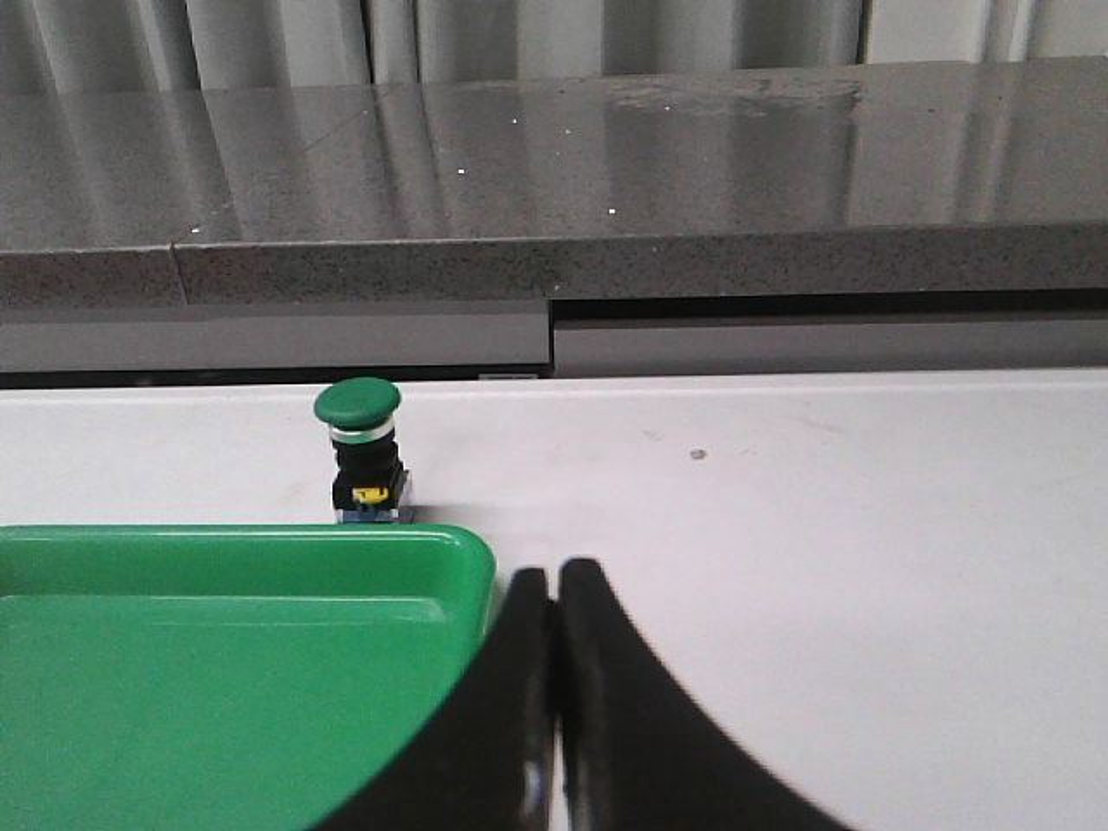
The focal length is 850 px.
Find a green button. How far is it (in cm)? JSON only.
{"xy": [355, 402], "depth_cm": 37.7}
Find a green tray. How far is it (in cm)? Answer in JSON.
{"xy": [205, 679], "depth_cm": 33.9}
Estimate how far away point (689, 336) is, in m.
0.542
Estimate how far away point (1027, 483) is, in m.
0.430
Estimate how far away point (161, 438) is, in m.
0.509
